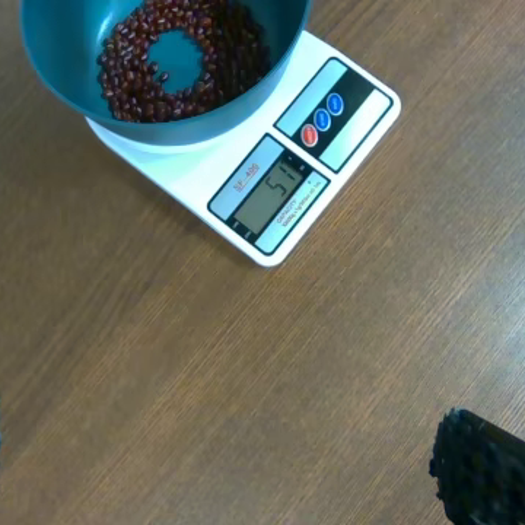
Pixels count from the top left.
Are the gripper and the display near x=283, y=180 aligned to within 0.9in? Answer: no
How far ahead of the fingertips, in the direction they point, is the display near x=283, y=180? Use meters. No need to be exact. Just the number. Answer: 0.24
